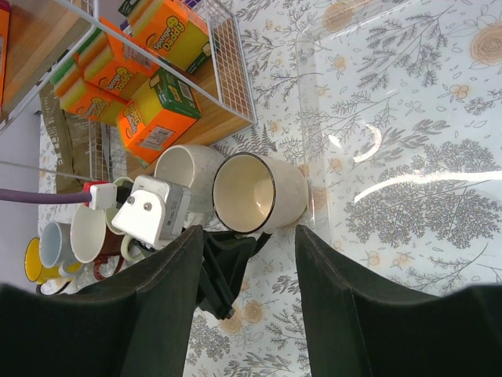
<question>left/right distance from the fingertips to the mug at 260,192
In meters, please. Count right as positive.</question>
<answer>0.012</answer>
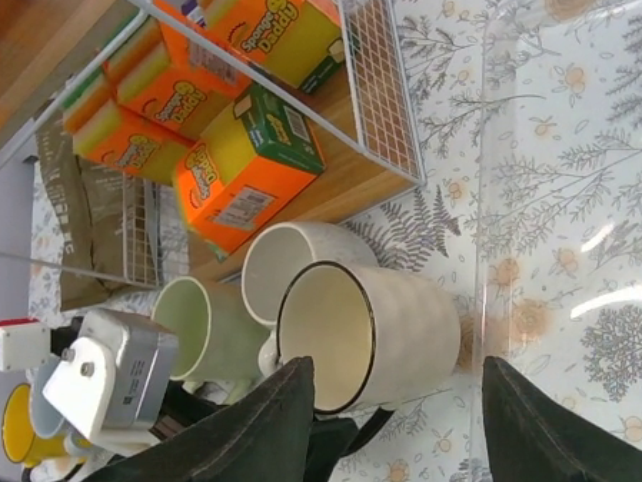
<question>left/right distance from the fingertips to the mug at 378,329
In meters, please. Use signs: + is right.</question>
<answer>-0.012</answer>
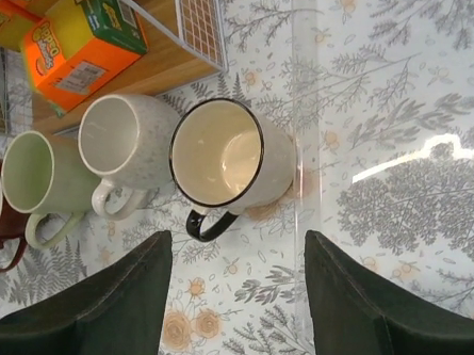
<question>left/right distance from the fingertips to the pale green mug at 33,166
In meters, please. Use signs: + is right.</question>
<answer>-0.243</answer>
